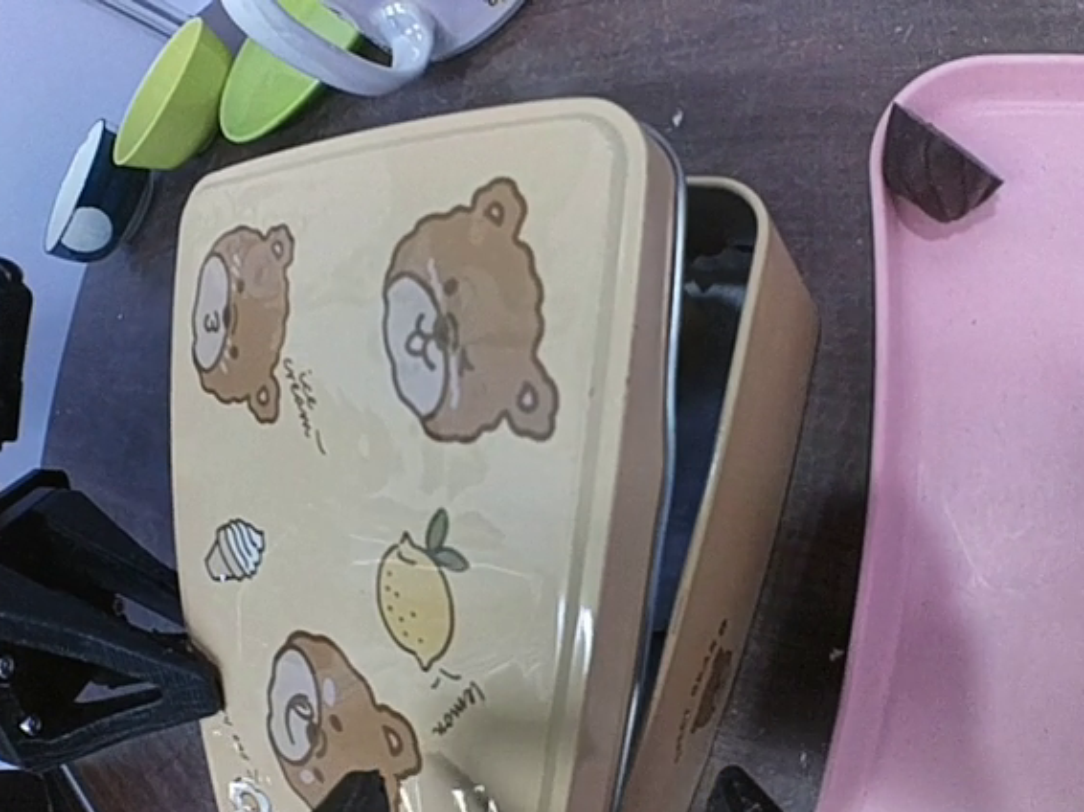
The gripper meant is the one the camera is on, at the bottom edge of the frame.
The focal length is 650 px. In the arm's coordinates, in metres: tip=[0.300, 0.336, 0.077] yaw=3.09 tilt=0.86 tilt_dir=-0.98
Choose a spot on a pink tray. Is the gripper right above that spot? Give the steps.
Pink tray: pixel (979, 789)
Spot straight below the gripper: (542, 803)
Gap right in the image ≈ 0.068 m
Gap up in the image ≈ -0.015 m (measured parallel to the ground, though from here the point appears above the landing spot)
Image right, in the arm's axes = (cos(yaw), sin(yaw)) = (cos(3.09), sin(3.09)) = (-0.999, 0.052)
Image up, in the arm's axes = (-sin(yaw), cos(yaw)) = (-0.052, -0.999)
Move = gap right * image right + gap up * image up = 0.068 * (-0.999, 0.052) + (-0.015) * (-0.052, -0.999) = (-0.067, 0.019) m
Goal = tip + move = (0.300, 0.336) + (-0.067, 0.019) = (0.233, 0.355) m
Distance to move = sqrt((-0.067)^2 + 0.019^2) = 0.070 m
Lined up (within 0.02 m)? 0.070 >= 0.02, so no
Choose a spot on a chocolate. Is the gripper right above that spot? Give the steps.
Chocolate: pixel (929, 167)
Spot straight below the gripper: (542, 803)
Gap right in the image ≈ 0.073 m
Gap up in the image ≈ 0.113 m
Image right, in the arm's axes = (cos(yaw), sin(yaw)) = (cos(3.09), sin(3.09)) = (-0.999, 0.052)
Image up, in the arm's axes = (-sin(yaw), cos(yaw)) = (-0.052, -0.999)
Move = gap right * image right + gap up * image up = 0.073 * (-0.999, 0.052) + 0.113 * (-0.052, -0.999) = (-0.079, -0.109) m
Goal = tip + move = (0.300, 0.336) + (-0.079, -0.109) = (0.221, 0.227) m
Distance to move = sqrt((-0.079)^2 + (-0.109)^2) = 0.135 m
Lined up (within 0.02 m)? 0.135 >= 0.02, so no
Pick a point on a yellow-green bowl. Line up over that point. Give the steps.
Yellow-green bowl: pixel (171, 113)
Spot straight below the gripper: (542, 803)
Gap right in the image ≈ -0.266 m
Gap up in the image ≈ 0.311 m
Image right, in the arm's axes = (cos(yaw), sin(yaw)) = (cos(3.09), sin(3.09)) = (-0.999, 0.052)
Image up, in the arm's axes = (-sin(yaw), cos(yaw)) = (-0.052, -0.999)
Move = gap right * image right + gap up * image up = -0.266 * (-0.999, 0.052) + 0.311 * (-0.052, -0.999) = (0.250, -0.325) m
Goal = tip + move = (0.300, 0.336) + (0.250, -0.325) = (0.550, 0.011) m
Distance to move = sqrt(0.250^2 + (-0.325)^2) = 0.410 m
Lined up before the move (within 0.02 m)? 0.410 >= 0.02, so no
